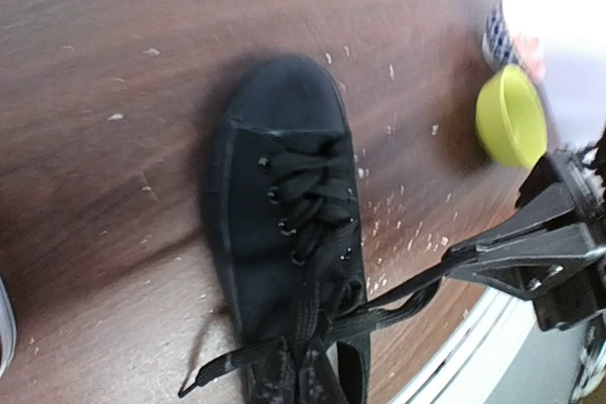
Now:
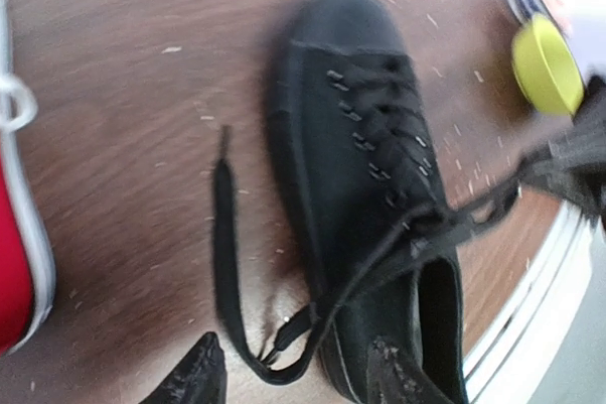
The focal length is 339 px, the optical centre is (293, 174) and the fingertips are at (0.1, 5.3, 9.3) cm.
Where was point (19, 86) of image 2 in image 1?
out of view
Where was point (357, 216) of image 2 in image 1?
[275, 295]
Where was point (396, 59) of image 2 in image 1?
[332, 139]
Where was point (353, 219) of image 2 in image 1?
[272, 297]
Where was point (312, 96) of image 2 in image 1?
[242, 179]
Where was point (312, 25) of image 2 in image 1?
[248, 103]
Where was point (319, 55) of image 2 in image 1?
[251, 138]
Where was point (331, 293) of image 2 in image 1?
[244, 352]
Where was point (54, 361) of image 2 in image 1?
[19, 394]
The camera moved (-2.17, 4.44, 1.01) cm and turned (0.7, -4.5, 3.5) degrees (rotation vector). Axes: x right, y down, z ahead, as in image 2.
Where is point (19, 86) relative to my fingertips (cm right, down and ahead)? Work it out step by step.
Same point in image 1: out of view, so can't triangulate
Depth by eye ≈ 11.4 cm
Right of the camera ≈ -12.2 cm
Down from the camera ≈ -3.9 cm
From the fingertips = (right, down, depth) − fingertips = (-12.2, -3.9, 11.4) − (0.1, 5.3, 9.3) = (-12.3, -9.2, 2.1) cm
Would closing now pinch that exact spot? no
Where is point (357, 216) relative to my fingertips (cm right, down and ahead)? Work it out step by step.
Same point in image 1: (275, 295)
Lens distortion: small
Without the rotation = (275, 295) rotated by (-0.7, 4.5, -3.5) degrees = (309, 300)
Parallax in y = 300 − 216 = 84 px
Pixels from centre = 300 − 174 = 126 px
Depth = (focal length × move down − pixels from centre × move ahead) / parallax = (339 × 4.44 − 126 × 1.01) / 84 = (1505.16 − 127.26) / 84 = 1377.9 / 84 = 16.4 cm
Right of the camera = (x − centre x) × depth / focal length = (357 − 293) × 16.4 / 339 = 3.1 cm
Down from the camera = (y − centre y) × depth / focal length = (216 − 174) × 16.4 / 339 = 2.0 cm
From the fingertips = (right, down, depth) − fingertips = (3.1, 2.0, 16.4) − (0.1, 5.3, 9.3) = (3.0, -3.3, 7.1) cm
Would closing now pinch that exact spot? no
